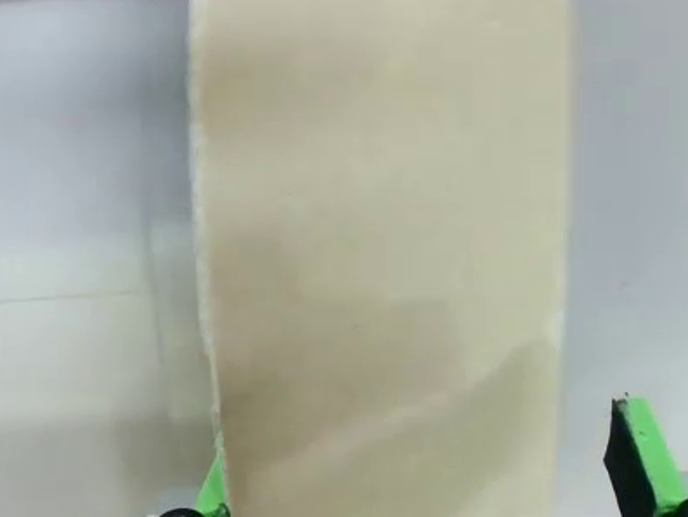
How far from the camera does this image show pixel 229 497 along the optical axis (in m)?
0.114

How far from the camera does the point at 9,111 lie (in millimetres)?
225

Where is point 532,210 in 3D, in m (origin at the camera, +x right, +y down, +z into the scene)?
(0.053, -0.013, 0.170)

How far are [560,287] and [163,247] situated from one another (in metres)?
0.157

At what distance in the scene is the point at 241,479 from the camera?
0.386 feet

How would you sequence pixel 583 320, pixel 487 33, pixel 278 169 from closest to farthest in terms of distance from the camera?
pixel 278 169, pixel 487 33, pixel 583 320

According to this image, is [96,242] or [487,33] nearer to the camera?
[487,33]

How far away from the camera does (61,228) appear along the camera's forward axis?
239mm

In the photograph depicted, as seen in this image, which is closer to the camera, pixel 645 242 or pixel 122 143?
pixel 122 143

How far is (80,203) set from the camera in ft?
0.786

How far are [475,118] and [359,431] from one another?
81 mm

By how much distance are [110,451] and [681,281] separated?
321 millimetres

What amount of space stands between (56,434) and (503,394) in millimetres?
195

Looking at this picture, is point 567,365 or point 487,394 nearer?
point 487,394

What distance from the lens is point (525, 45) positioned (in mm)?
158

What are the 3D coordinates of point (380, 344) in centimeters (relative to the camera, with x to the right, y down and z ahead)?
(0.8, 2.0, 14.4)

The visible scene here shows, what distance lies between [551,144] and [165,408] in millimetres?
193

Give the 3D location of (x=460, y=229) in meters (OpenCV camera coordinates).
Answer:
(0.029, -0.007, 0.153)

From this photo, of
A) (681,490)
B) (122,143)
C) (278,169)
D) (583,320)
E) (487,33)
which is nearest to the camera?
(681,490)

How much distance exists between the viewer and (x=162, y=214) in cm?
24.9

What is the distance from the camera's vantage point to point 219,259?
11.8cm

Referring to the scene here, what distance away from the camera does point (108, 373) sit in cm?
25.5

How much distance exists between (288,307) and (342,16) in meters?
0.061
